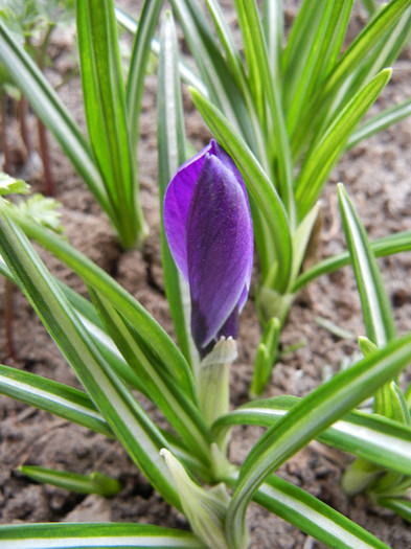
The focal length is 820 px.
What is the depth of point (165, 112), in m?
0.17
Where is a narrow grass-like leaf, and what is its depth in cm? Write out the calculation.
Location: (166, 174)
Opposite edges: (166, 14), (195, 368)
Apparent span = √((195 − 166)² + (368 − 14)²) = 355 px
Real span ≈ 7.5 cm
Depth = focal length × real span / apparent span = 820 × 7.5 / 355 = 17.3 cm
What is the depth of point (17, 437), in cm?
19.2
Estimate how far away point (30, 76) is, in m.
0.19
